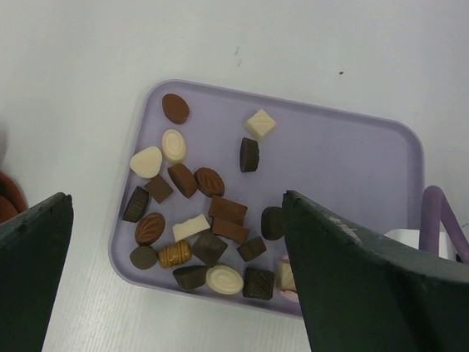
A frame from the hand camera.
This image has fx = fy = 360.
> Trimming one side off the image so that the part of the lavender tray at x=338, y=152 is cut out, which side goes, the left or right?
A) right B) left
A
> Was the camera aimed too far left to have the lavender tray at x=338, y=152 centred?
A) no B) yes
B
